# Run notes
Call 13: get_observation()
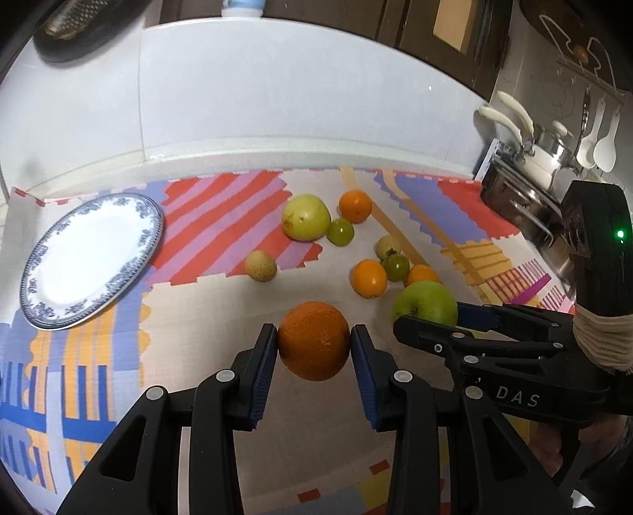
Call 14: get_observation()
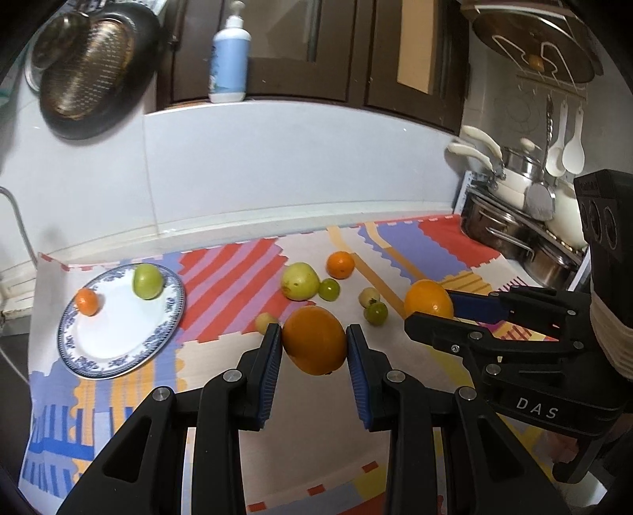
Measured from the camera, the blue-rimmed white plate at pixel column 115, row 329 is 23.2 cm away.
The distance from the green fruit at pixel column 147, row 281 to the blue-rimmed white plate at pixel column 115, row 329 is 8.2 cm.
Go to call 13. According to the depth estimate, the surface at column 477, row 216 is 41.6 cm from the camera.
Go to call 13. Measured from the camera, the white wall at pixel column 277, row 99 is 28.0 cm away.
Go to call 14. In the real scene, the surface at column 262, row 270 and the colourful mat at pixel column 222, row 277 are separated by 6.3 cm, point to point.
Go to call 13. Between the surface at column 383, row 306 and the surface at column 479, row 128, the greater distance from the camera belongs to the surface at column 479, row 128.
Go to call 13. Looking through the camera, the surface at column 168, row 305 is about 17.6 cm away.
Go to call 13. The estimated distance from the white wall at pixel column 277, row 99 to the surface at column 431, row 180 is 35.1 cm.
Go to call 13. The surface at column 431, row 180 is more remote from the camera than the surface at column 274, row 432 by 32.3 cm.
